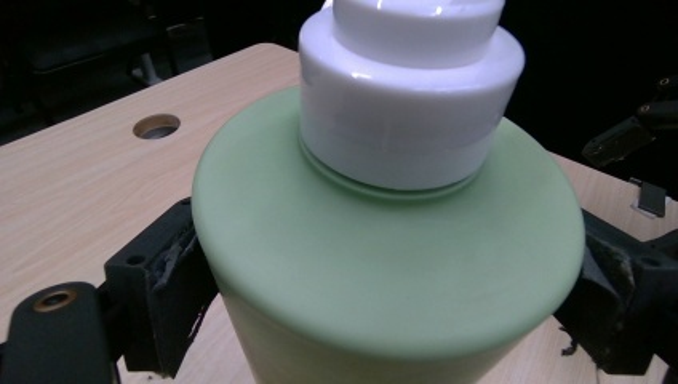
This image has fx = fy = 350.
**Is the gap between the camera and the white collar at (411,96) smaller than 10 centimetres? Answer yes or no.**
yes

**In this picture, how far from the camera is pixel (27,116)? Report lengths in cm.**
143.9 centimetres

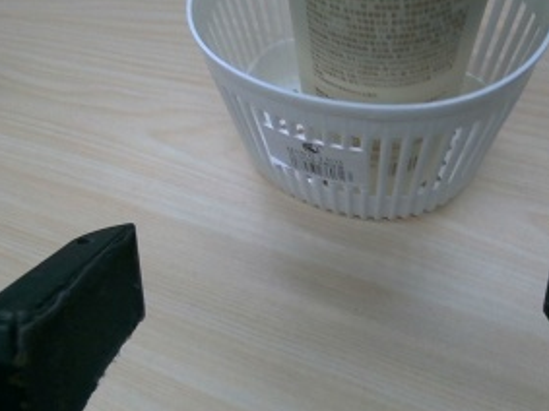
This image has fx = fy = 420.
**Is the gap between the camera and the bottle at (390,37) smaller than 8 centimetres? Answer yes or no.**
no

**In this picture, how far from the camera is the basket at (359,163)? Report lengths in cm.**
19.1 centimetres

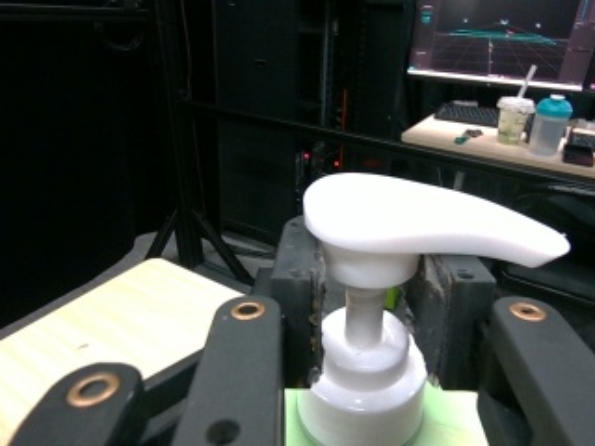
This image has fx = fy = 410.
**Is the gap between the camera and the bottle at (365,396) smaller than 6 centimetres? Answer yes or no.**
no

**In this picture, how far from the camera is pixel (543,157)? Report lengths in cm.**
107.5 centimetres

